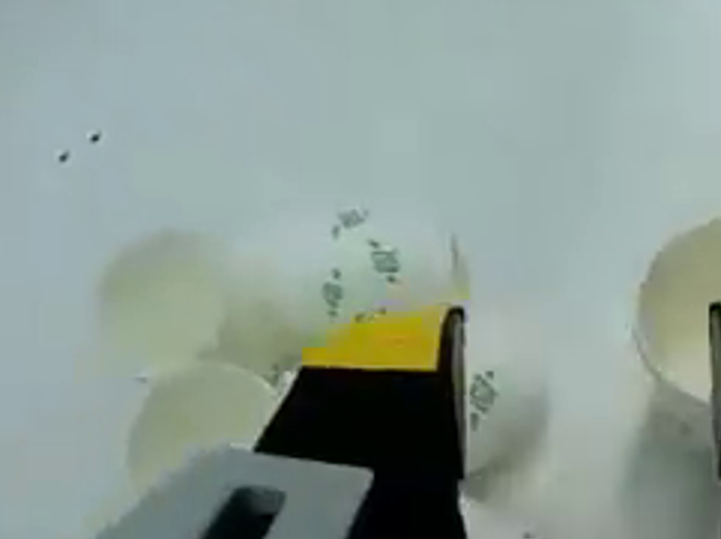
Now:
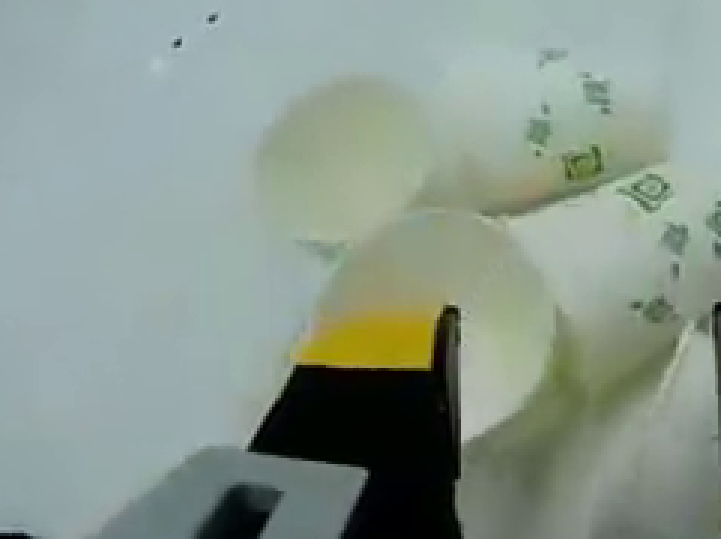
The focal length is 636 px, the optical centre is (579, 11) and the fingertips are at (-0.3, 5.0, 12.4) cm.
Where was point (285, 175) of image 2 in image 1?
[123, 310]
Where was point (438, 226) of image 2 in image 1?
[221, 381]
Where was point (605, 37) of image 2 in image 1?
[440, 194]
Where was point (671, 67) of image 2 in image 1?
[490, 225]
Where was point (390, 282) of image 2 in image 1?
[189, 422]
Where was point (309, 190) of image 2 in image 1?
[132, 330]
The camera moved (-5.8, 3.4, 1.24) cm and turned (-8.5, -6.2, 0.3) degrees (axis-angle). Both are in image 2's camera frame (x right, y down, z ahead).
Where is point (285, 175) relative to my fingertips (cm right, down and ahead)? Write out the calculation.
Same point in image 1: (123, 310)
Lens distortion: too large to triangulate
Depth by eye ≈ 19.8 cm
Right of the camera ≈ -10.2 cm
Down from the camera ≈ 5.7 cm
Offset = (right, down, depth) - fingertips = (-10.2, 5.7, 19.8) - (-0.3, 5.0, 12.4) = (-9.9, 0.7, 7.4) cm
Between the fingers? no
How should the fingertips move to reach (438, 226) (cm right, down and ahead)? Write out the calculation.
Same point in image 1: (221, 381)
Lens distortion: too large to triangulate
Depth by eye ≈ 17.6 cm
Right of the camera ≈ -4.2 cm
Down from the camera ≈ 6.3 cm
Offset = (right, down, depth) - fingertips = (-4.2, 6.3, 17.6) - (-0.3, 5.0, 12.4) = (-3.9, 1.3, 5.2) cm
Between the fingers? no
